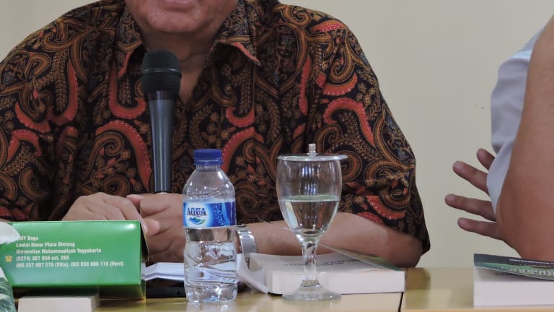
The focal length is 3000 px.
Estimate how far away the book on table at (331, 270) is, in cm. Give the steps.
Edges: (237, 273), (405, 273)
Real size across the view ≈ 18.6 cm
Apparent size = 405 − 237 = 168 px
Distance from the camera = focal length × real size / apparent size = 3000 × 18.6 / 168 = 332.1 cm
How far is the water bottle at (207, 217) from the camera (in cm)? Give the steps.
Edges: (207, 148), (211, 303)
Real size across the view ≈ 17.1 cm
Apparent size = √((211 − 207)² + (303 − 148)²) = 155 px
Distance from the camera = focal length × real size / apparent size = 3000 × 17.1 / 155 = 331.0 cm
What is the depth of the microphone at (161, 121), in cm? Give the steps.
Edges: (160, 50), (160, 192)
Real size across the view ≈ 16.3 cm
Apparent size = 192 − 50 = 142 px
Distance from the camera = focal length × real size / apparent size = 3000 × 16.3 / 142 = 344.4 cm
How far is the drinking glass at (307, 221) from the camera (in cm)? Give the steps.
Edges: (312, 143), (304, 300)
Real size across the view ≈ 17.5 cm
Apparent size = √((312 − 304)² + (300 − 143)²) = 157 px
Distance from the camera = focal length × real size / apparent size = 3000 × 17.5 / 157 = 334.4 cm
